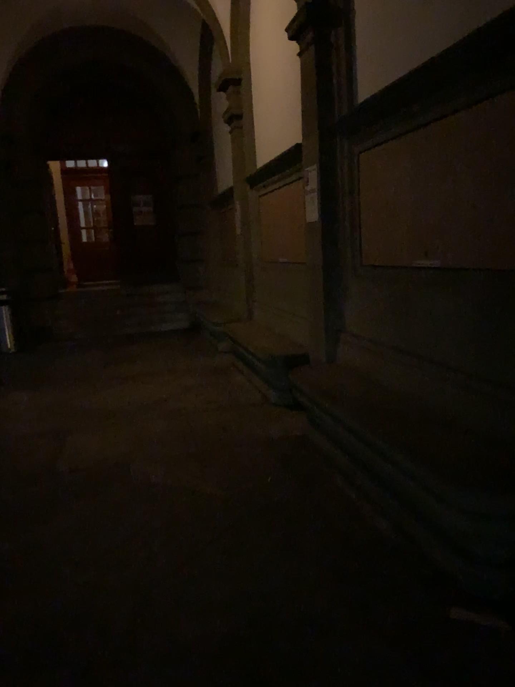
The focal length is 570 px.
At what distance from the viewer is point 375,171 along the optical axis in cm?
371

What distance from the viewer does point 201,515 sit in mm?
3090

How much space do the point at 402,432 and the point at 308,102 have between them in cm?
279

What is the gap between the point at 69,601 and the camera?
239 cm

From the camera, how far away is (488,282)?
2658 mm

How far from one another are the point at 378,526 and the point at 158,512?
3.90ft

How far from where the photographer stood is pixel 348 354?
14.2 feet

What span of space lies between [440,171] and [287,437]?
84.7 inches

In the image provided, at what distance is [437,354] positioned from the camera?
3.10 meters

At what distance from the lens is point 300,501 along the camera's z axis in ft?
10.4

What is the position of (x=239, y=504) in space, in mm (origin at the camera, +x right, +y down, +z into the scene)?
(-98, 938, 3191)

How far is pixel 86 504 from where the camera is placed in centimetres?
331

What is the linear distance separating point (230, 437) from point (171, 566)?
5.61ft

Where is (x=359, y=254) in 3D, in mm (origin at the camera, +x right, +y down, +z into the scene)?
(733, -576, 4078)

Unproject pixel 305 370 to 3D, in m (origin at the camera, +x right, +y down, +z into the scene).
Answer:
(0.36, 0.25, 4.23)

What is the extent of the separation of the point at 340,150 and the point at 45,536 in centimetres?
316

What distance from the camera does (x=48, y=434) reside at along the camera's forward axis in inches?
183

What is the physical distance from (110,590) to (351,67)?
11.9 ft
